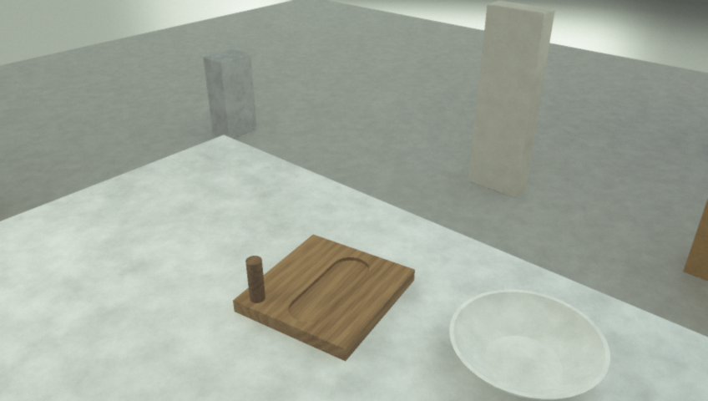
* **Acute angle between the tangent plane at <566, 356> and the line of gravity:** 53 degrees
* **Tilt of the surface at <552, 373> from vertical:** 90 degrees
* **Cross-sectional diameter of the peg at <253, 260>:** 0.02 meters
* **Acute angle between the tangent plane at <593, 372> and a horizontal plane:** 48 degrees
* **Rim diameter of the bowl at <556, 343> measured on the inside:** 0.16 meters
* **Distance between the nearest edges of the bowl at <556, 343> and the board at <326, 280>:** 0.10 meters
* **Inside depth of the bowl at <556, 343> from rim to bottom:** 0.04 meters
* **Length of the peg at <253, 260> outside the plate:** 0.06 meters
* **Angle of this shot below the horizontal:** 30 degrees
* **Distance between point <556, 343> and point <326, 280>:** 0.30 meters
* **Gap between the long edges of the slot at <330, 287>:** 0.05 meters
